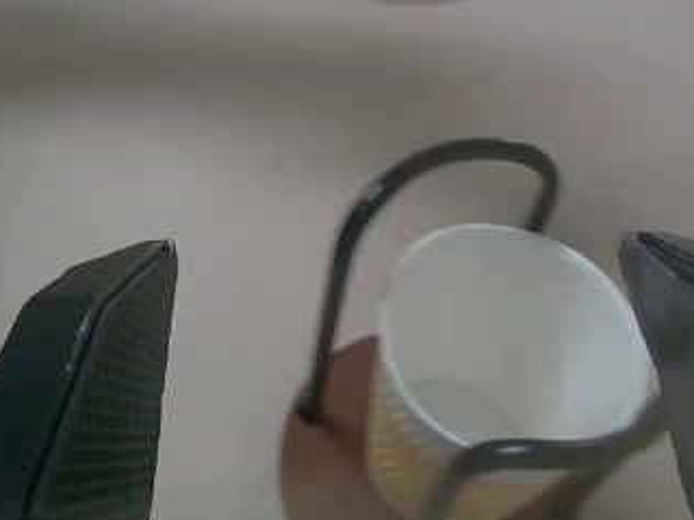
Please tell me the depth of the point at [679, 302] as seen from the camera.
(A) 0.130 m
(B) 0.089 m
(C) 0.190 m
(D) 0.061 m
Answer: (B) 0.089 m
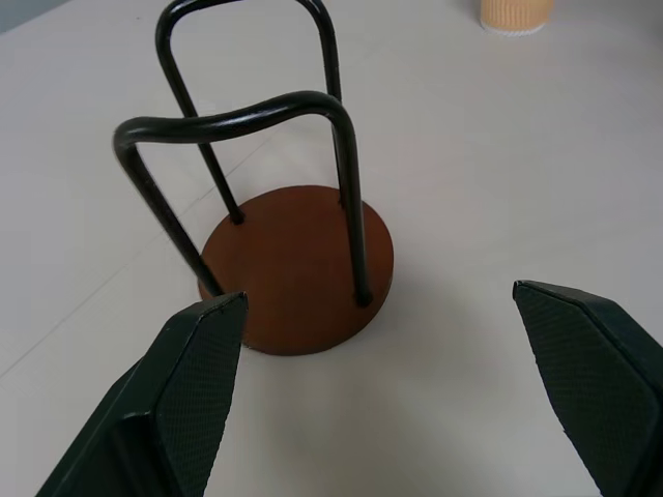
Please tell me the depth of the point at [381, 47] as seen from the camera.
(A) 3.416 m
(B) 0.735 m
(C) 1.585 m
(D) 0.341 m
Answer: (D) 0.341 m
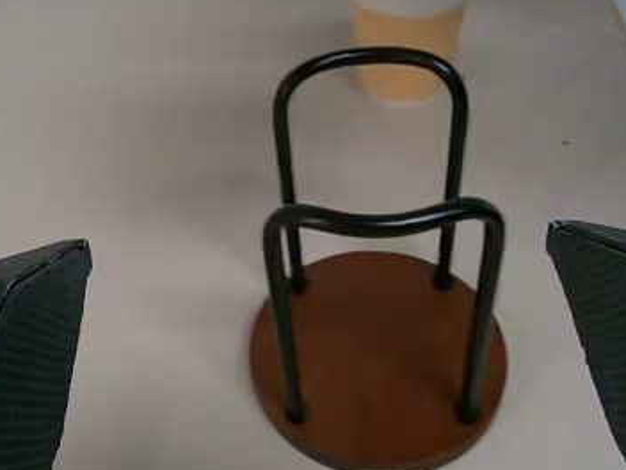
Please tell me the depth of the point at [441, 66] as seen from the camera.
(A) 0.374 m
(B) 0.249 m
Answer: (B) 0.249 m
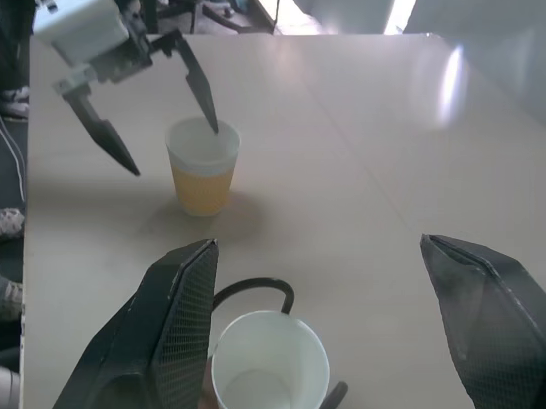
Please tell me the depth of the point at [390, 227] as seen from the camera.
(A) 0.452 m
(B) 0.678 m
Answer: (A) 0.452 m
